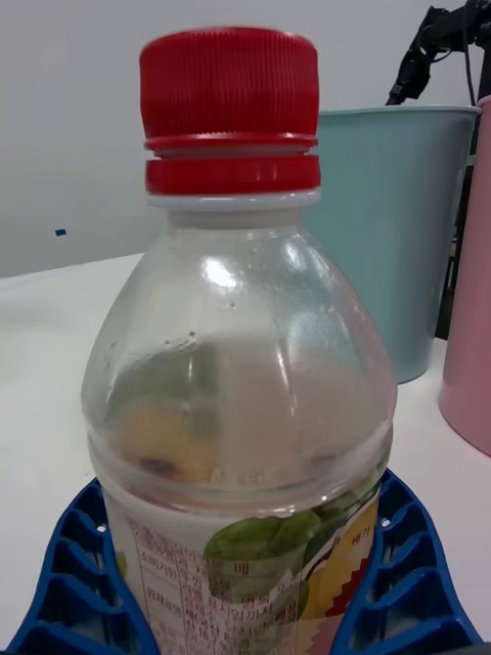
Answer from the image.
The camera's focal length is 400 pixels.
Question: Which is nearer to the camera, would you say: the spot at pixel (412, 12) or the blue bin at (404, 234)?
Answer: The nearer one is the blue bin at (404, 234).

